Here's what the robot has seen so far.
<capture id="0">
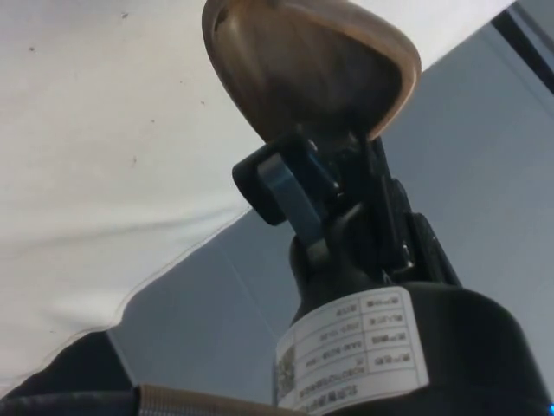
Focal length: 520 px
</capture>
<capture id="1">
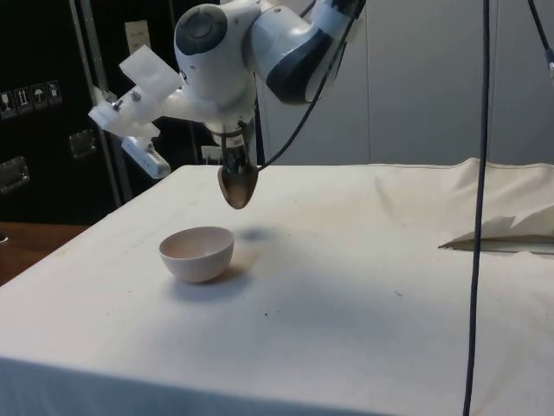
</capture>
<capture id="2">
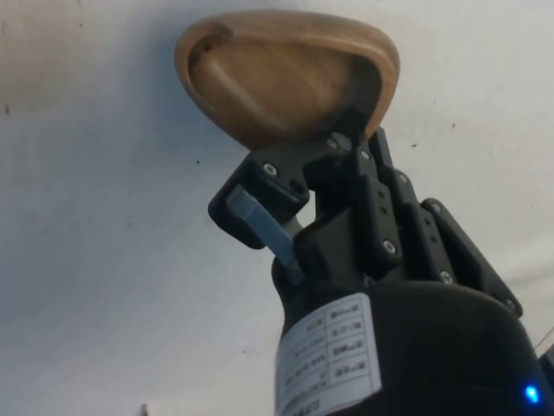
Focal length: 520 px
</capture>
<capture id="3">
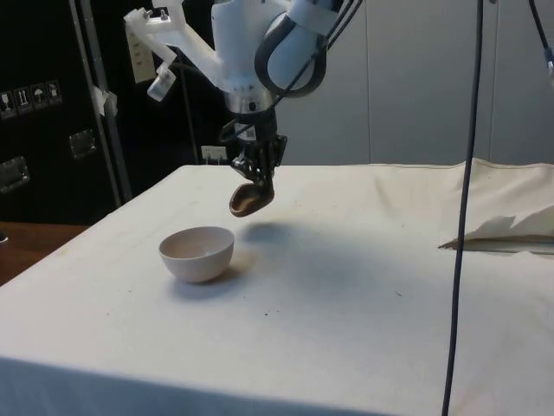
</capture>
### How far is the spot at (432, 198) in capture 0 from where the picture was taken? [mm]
1007

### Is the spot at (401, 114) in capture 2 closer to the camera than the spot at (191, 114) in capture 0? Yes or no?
Yes.

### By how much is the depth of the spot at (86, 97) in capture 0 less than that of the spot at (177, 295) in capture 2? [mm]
82

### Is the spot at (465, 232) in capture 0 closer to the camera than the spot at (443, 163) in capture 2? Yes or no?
No.

